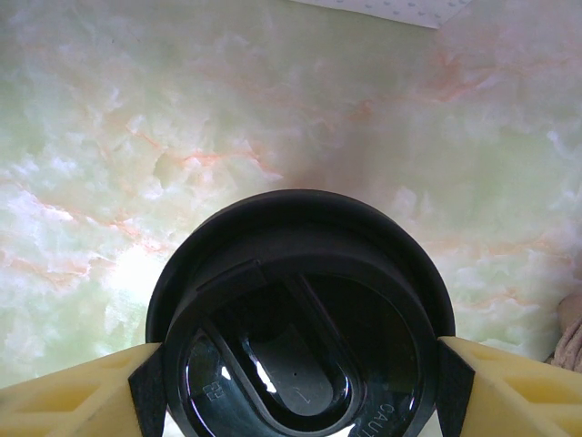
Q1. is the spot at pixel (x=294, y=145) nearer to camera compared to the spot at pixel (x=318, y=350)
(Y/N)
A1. N

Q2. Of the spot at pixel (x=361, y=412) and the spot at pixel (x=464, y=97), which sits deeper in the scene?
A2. the spot at pixel (x=464, y=97)

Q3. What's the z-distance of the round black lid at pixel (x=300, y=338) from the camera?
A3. 0.086 meters

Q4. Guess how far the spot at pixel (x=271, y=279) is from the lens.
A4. 0.078 meters

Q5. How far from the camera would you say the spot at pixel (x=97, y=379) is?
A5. 0.071 meters

